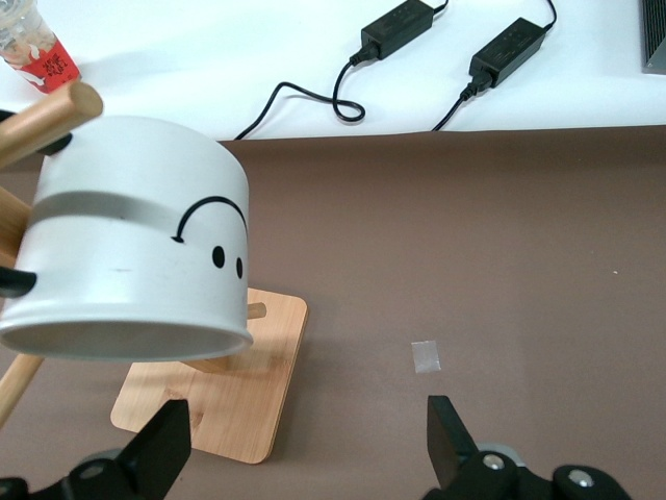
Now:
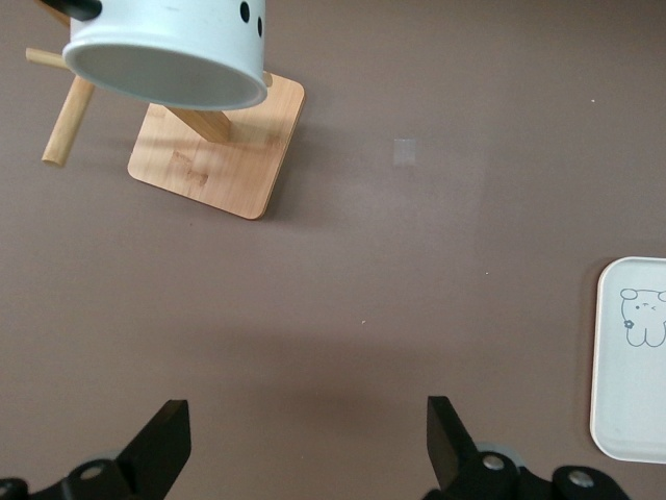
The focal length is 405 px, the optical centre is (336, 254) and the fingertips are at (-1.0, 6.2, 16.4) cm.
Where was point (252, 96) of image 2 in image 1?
[236, 343]
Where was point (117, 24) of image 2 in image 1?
[54, 297]
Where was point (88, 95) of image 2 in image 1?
[34, 368]
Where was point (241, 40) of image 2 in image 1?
[215, 289]
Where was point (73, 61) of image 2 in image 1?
[5, 341]
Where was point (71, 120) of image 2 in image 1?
[4, 399]
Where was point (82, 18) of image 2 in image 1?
[13, 295]
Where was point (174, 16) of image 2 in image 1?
[125, 278]
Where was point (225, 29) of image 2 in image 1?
[192, 281]
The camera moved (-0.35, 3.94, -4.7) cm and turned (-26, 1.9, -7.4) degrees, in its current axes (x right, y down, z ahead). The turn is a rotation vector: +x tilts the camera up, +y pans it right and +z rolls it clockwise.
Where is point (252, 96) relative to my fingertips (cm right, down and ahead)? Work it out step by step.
Same point in image 1: (236, 343)
Lens distortion: small
Corrected for the turn = (236, 343) rotated by (26, -1.9, 7.4) degrees = (221, 141)
Shift in y = 141 - 96 = 45 px
Pixels from centre = 141 - 254 = -113 px
Depth = (focal length * move down - pixels from centre * move ahead) / shift = (405 * 3.94 - (-113) * (-4.7)) / 45 = (1595.7 - 531.1) / 45 = 1064.6 / 45 = 23.7 cm
Right of the camera = (x - centre x) * depth / focal length = (252 - 336) * 23.7 / 405 = -4.9 cm
Down from the camera = (y - centre y) * depth / focal length = (96 - 254) * 23.7 / 405 = -9.2 cm
Offset = (right, down, depth) - fingertips = (-4.9, -9.2, 23.7) - (-1.0, 6.2, 16.4) = (-3.9, -15.4, 7.3) cm
Between the fingers? no
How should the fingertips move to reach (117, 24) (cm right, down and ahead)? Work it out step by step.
Same point in image 1: (54, 297)
Lens distortion: small
Corrected for the turn = (54, 297) rotated by (26, -1.9, 7.4) degrees = (18, 63)
Shift in x = 18 - 117 = -99 px
Pixels from centre = 18 - 336 = -318 px
Depth = (focal length * move right - pixels from centre * move ahead) / shift = (405 * (-0.35) - (-318) * (-4.7)) / (-99) = (-141.75 - 1494.6) / (-99) = -1636.35 / (-99) = 16.5 cm
Right of the camera ~ -9.1 cm
Down from the camera ~ -9.5 cm
Offset = (right, down, depth) - fingertips = (-9.1, -9.5, 16.5) - (-1.0, 6.2, 16.4) = (-8.1, -15.7, 0.1) cm
Between the fingers? no
